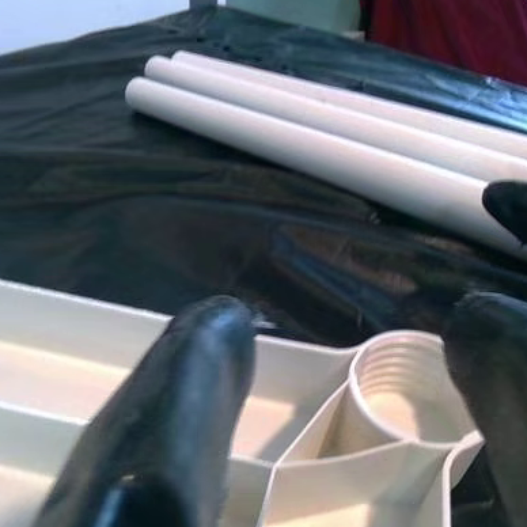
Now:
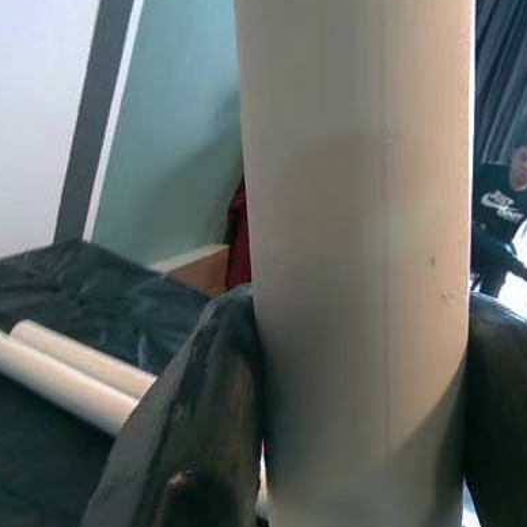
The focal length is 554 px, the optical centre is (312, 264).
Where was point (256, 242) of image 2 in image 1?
moved
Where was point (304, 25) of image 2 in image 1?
out of view
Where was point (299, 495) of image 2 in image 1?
moved
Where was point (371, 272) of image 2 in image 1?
out of view
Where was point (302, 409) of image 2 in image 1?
moved
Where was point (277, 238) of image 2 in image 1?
moved
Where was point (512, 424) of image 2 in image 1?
on the gripper
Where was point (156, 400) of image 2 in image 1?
on the gripper
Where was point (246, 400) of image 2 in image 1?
on the gripper
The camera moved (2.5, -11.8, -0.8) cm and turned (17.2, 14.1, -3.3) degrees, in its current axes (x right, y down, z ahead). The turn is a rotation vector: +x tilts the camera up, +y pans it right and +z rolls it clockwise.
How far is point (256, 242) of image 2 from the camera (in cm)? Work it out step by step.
Match in image 1: it moved, so can't triangulate
Depth by eye ≈ 7.8 cm
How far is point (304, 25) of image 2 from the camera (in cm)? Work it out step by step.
Match in image 1: out of view, so can't triangulate
Depth by eye ≈ 6.6 cm
